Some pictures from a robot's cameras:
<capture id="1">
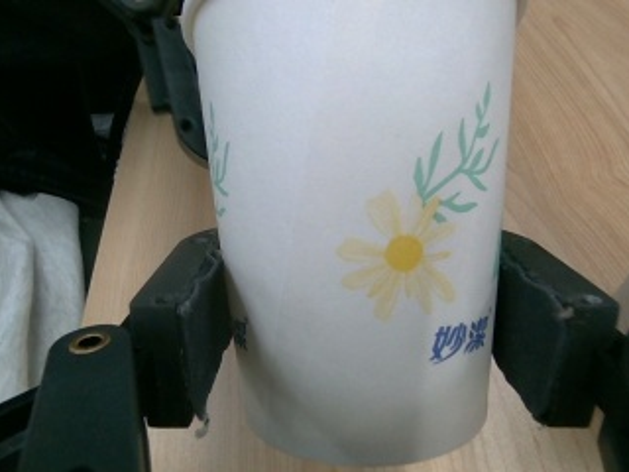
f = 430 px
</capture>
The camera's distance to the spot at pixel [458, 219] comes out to 6.9 cm.
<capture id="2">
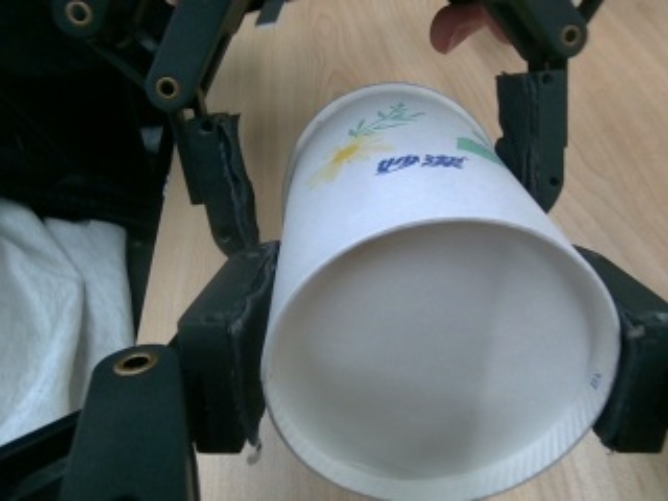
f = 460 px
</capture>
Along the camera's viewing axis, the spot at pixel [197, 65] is 11.1 cm out.
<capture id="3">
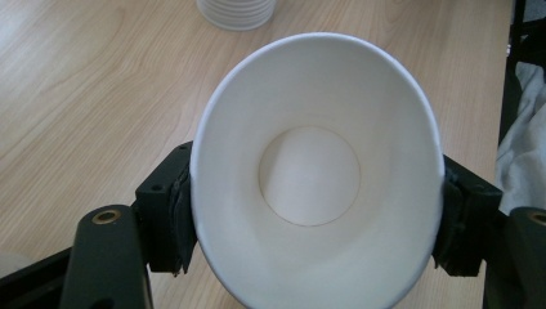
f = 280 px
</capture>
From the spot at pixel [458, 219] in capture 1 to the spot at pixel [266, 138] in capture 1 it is 3.4 cm.
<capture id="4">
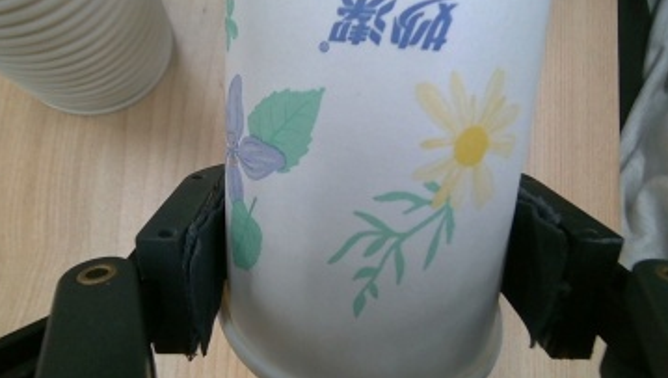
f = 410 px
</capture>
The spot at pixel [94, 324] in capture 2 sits 26.7 cm from the camera.
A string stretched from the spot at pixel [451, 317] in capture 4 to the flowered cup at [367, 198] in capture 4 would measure 2.9 cm.
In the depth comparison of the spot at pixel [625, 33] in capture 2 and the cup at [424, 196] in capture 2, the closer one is the cup at [424, 196] in capture 2.
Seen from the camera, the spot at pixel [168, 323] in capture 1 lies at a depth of 6.6 cm.
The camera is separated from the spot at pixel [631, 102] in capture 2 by 25.0 cm.
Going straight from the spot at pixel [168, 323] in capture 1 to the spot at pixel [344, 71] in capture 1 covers 4.6 cm.
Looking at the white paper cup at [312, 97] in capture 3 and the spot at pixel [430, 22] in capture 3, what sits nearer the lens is the white paper cup at [312, 97] in capture 3.
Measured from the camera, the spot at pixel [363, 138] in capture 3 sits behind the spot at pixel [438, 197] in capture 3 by 3.5 cm.
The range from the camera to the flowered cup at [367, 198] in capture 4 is 6.3 cm.
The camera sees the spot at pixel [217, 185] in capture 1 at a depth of 7.9 cm.
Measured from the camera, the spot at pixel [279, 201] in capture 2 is 28.2 cm away.
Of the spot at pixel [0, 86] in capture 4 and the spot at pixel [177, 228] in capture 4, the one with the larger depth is the spot at pixel [0, 86] in capture 4.
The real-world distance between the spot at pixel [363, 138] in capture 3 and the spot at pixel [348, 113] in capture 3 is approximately 1.2 cm.
